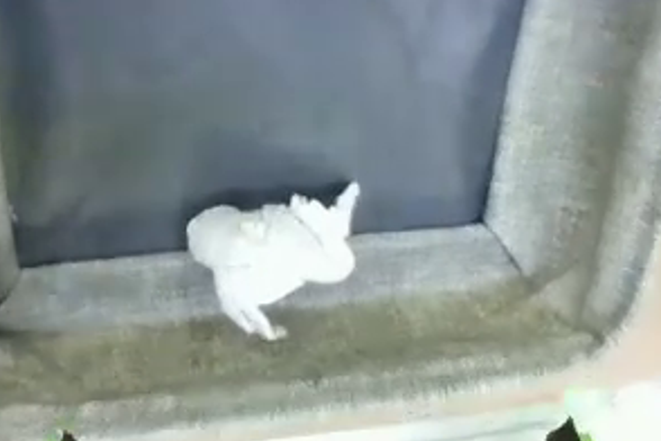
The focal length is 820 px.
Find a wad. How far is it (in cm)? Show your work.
Position in the image: (273, 255)
Endpoints: (211, 279), (353, 255)
Size in the image = √((353 - 211)² + (279 - 255)²) = 144 px
Actual size ≈ 5.6 cm
Depth = focal length · actual size / size in the image = 820 · 5.6 / 144 = 31.9 cm
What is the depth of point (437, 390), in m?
0.313
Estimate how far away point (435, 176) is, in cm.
34.3
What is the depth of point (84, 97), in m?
0.291
